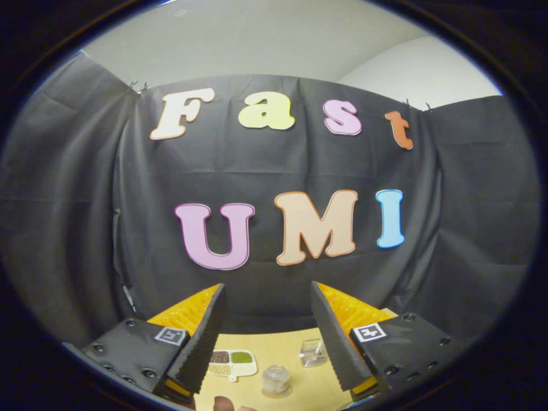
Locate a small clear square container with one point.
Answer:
[313,353]

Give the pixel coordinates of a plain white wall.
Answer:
(244,46)

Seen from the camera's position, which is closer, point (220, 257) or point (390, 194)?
point (220, 257)

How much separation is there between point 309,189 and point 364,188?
28.2 cm

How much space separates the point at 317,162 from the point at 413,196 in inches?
25.69

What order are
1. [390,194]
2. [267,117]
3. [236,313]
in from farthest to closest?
1. [390,194]
2. [267,117]
3. [236,313]

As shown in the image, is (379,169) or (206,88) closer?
(206,88)

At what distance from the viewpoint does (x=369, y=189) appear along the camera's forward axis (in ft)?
2.618

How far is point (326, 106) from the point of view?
0.797m

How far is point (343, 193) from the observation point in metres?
0.760

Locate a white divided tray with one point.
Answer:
(232, 364)

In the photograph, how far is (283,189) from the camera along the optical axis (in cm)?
71.8

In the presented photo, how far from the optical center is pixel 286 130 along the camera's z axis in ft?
2.452

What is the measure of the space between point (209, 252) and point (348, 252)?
22.58 inches

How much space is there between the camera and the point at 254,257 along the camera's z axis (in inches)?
26.93

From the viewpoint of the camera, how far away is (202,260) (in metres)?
0.656

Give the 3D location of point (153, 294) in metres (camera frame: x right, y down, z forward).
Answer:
(-0.517, 0.430, 0.593)

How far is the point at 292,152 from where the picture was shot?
0.741 meters

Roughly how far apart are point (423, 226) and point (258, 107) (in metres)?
1.141

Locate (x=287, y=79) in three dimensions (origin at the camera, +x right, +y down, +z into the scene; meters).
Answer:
(0.075, -0.765, 0.773)
